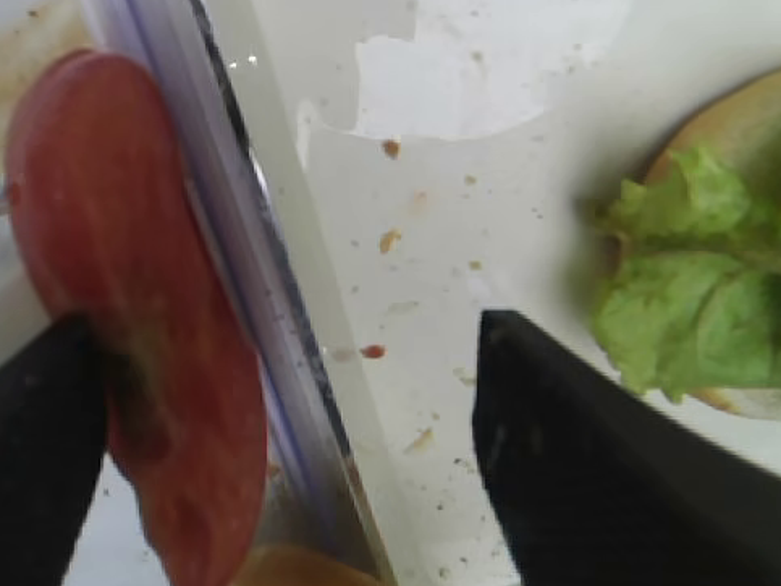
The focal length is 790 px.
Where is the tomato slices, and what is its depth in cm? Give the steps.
Pixel: (146, 373)
Edges: (51, 67), (237, 571)
Apparent size = sqrt((237 - 51)^2 + (571 - 67)^2) = 537 px
True size: about 8.8 cm
Distance = focal length * true size / apparent size = 790 * 8.8 / 537 = 12.9 cm
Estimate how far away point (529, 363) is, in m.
0.098
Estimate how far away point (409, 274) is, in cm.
19.0
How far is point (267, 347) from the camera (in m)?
0.193
